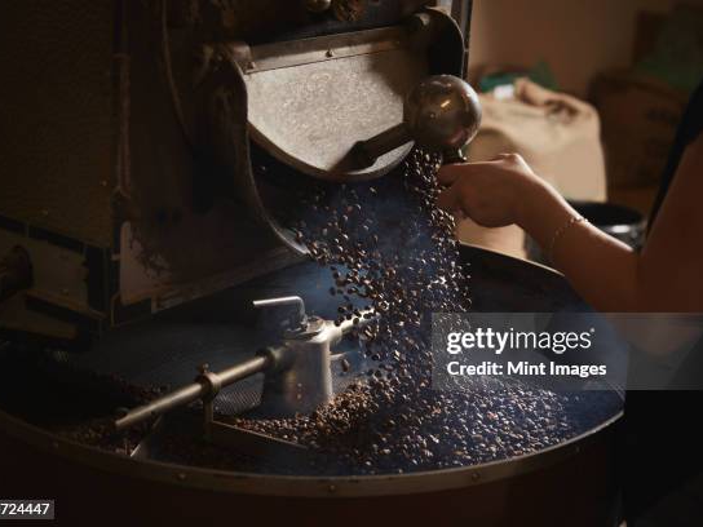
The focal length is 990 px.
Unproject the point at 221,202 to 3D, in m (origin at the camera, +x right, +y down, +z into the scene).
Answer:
(-0.14, -0.07, 1.10)

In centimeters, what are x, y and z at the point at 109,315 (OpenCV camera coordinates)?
(-25, 5, 102)

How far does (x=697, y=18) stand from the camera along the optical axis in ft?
14.6

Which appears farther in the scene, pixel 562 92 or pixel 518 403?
pixel 562 92

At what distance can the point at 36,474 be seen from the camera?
3.37 ft

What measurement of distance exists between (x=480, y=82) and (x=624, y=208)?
3.71ft

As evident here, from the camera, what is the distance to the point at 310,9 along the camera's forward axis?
3.49ft

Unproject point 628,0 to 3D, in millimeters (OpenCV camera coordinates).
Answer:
(1252, -1187, 4481)

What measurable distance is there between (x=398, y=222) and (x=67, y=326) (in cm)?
42

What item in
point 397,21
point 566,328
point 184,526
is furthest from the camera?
point 566,328

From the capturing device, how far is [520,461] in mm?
992

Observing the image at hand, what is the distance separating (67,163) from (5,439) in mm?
296

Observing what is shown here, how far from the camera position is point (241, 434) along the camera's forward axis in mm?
1125

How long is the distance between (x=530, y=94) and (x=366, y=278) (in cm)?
226

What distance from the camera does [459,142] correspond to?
3.49ft

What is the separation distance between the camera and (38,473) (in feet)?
3.37

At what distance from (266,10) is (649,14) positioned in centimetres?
390

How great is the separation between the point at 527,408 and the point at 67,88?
686 mm

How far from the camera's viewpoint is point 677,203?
93cm

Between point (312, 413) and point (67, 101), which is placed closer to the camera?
point (67, 101)

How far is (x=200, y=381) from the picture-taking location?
3.62 feet

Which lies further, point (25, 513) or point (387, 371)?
point (387, 371)

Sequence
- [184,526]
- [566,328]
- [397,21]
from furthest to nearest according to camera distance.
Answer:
[566,328] > [397,21] > [184,526]
